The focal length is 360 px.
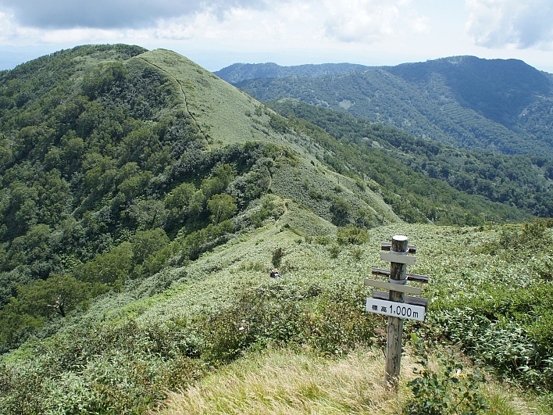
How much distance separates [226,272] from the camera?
26150mm

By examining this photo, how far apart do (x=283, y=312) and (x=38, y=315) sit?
123 feet

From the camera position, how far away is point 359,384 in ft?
19.8

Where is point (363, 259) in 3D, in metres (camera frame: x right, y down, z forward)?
(5.04, 3.00, 20.93)

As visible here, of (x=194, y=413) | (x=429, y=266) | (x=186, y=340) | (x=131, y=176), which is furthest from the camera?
(x=131, y=176)

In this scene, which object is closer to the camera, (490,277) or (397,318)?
(397,318)

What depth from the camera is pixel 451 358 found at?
19.5 ft

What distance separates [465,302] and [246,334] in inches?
225

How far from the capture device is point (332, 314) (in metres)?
9.78

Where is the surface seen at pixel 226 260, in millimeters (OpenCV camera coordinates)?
(-4362, 4586, 30871)

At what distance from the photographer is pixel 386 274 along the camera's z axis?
5.58m

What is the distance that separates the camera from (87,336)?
13451 mm

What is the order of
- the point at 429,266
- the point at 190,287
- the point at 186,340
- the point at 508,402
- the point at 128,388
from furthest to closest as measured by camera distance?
the point at 190,287 > the point at 429,266 > the point at 186,340 > the point at 128,388 > the point at 508,402

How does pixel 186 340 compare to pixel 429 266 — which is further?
pixel 429 266

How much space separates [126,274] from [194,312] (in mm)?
34845

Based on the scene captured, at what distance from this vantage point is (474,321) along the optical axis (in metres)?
8.23

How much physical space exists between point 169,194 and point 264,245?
117 feet

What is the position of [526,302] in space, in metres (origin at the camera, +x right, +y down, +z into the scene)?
(5.76, 2.19, 8.38)

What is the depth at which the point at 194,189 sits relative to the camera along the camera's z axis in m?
59.4

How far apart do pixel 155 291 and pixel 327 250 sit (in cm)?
1561

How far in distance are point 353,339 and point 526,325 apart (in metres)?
3.51

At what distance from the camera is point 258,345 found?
30.7ft
